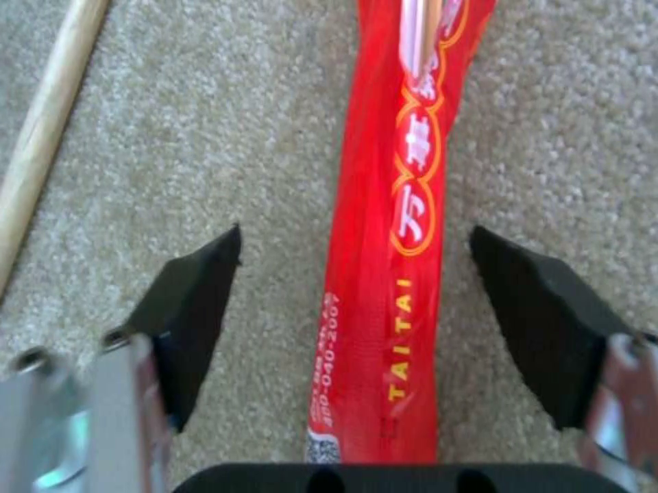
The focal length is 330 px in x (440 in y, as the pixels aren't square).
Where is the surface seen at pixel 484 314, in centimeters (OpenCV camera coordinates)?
(5.7, 2.1, 12.2)

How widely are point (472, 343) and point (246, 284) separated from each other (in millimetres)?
96

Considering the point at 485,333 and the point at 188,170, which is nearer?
the point at 485,333

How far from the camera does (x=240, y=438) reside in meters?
0.140

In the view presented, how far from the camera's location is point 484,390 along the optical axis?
118mm

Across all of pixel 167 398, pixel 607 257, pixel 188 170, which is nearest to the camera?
pixel 167 398

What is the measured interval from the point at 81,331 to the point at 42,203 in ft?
0.225

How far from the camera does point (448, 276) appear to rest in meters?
0.126

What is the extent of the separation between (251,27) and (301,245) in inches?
3.59

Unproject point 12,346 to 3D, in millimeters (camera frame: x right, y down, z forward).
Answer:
(-179, 45, 184)

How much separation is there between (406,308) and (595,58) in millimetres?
106

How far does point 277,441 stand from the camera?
0.445ft

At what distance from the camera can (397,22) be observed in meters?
0.106

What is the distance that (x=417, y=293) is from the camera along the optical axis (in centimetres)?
9.8

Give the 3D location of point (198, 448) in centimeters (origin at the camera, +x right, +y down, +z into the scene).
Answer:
(-5.8, 6.9, 14.4)

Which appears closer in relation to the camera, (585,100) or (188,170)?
(585,100)

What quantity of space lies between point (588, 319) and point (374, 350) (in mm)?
54

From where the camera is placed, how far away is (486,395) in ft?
0.387

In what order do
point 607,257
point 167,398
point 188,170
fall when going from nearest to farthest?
point 167,398
point 607,257
point 188,170

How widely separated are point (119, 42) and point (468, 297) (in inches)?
8.54

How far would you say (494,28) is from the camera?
13.6 cm

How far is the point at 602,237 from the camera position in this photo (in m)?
0.115
